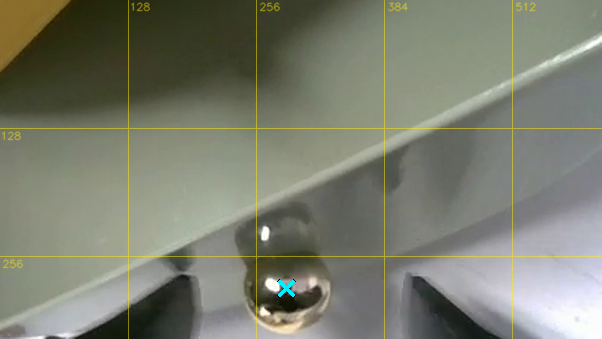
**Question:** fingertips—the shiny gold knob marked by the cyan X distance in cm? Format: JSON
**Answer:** {"answer_cm": 0.6}

